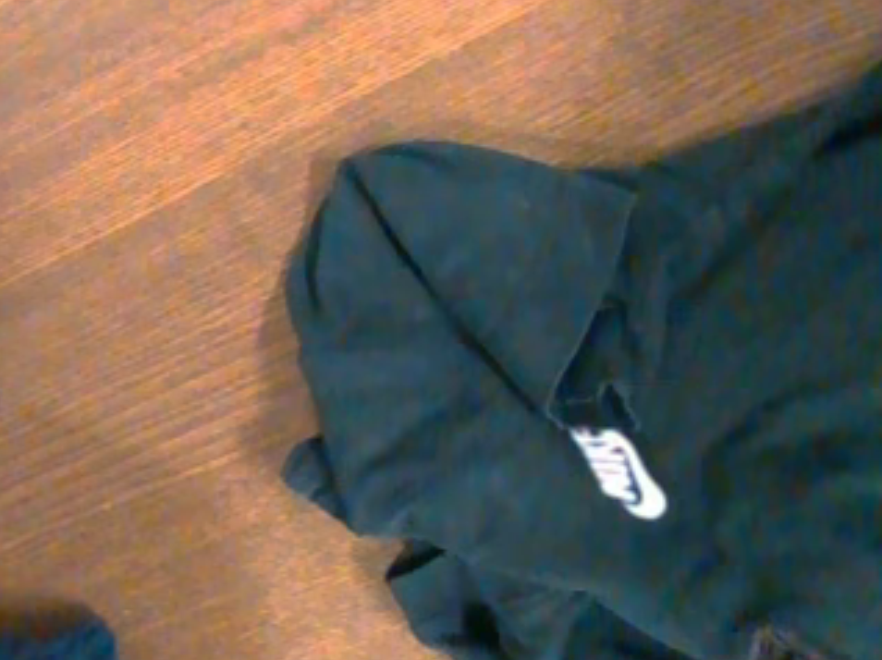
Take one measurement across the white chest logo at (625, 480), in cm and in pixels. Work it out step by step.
Real size ≈ 3.6 cm
Opposite edges: (591, 429), (651, 519)
Apparent size = √((651 - 591)² + (519 - 429)²) = 108 px
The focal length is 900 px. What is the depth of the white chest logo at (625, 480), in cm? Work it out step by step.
Depth = focal length · real size / apparent size = 900 · 3.6 / 108 = 30.0 cm
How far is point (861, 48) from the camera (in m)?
0.304
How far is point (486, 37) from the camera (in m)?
0.336
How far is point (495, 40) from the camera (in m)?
0.335
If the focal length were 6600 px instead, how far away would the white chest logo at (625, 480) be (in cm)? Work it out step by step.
Depth = focal length · real size / apparent size = 6600 · 3.6 / 108 = 220.0 cm
